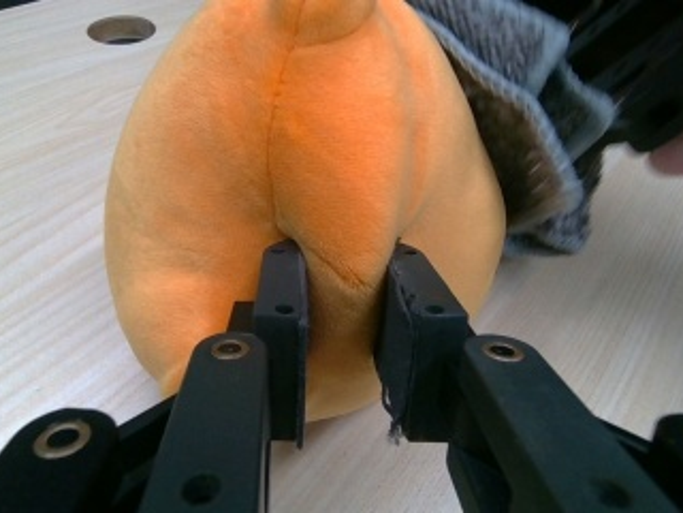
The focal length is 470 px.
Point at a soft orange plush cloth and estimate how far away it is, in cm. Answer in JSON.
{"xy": [302, 140], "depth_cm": 8.9}
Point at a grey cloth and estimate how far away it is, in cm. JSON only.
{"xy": [545, 116], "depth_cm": 13.2}
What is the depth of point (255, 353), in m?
0.07
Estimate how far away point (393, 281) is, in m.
0.09
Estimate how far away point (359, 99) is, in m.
0.09
